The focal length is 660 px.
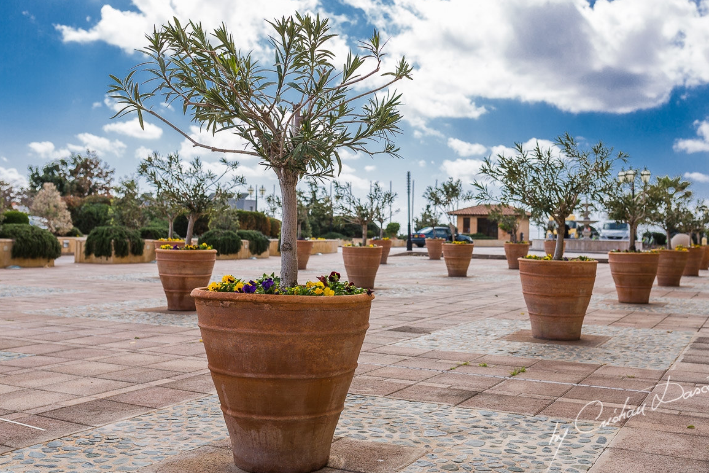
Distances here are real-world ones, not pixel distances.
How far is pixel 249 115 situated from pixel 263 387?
4.79 feet

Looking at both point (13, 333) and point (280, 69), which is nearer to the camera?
point (280, 69)

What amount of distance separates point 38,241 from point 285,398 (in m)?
19.5

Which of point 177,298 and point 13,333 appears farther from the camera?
point 177,298

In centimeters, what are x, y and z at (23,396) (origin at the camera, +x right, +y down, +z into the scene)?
(-241, 116, 482)

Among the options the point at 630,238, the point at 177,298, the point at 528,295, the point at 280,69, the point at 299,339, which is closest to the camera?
the point at 299,339

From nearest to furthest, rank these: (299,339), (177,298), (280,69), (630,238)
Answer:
1. (299,339)
2. (280,69)
3. (177,298)
4. (630,238)

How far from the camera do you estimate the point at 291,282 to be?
3604 mm

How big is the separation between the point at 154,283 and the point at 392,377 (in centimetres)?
1080

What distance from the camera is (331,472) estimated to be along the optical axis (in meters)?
3.40

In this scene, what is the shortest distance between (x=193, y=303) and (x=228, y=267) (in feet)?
41.0

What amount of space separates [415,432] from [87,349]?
407cm

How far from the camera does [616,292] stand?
13076 mm

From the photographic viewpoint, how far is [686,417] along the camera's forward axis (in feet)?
14.6

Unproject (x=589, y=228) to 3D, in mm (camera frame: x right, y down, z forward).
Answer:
(16878, -556, 47070)

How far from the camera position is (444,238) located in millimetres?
41840

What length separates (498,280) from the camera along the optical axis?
56.9 feet

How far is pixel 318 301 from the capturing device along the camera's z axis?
315cm

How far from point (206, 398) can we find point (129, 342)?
274cm

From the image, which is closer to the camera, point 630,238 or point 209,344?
point 209,344

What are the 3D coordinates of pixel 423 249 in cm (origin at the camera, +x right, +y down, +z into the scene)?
(410, 74, 3880)

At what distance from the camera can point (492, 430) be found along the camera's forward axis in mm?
4114

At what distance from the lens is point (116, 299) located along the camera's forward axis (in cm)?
1160
